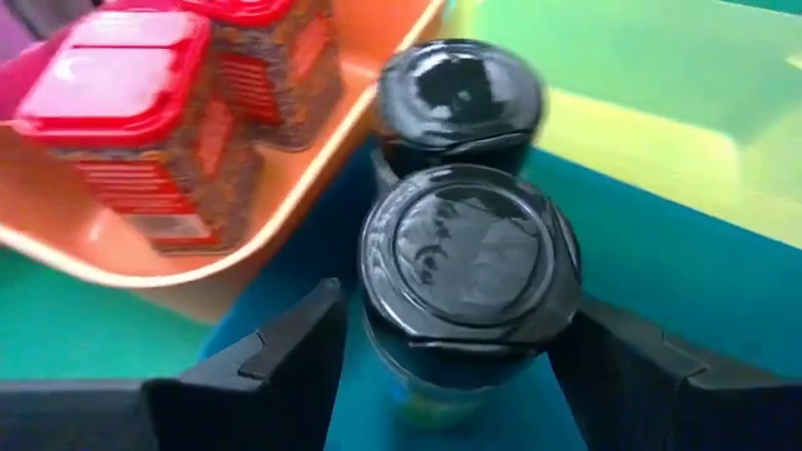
| Vertical direction from the gripper axis to the black-lidded jar @ (466, 268) in wrist view | up |
| the teal tray @ (702, 268) left or right of hand | right |
| remaining end effector advance to the teal tray @ (702, 268) | 0.036 m |
| the black-lidded jar @ (466, 268) z distance from camera | 0.073 m |
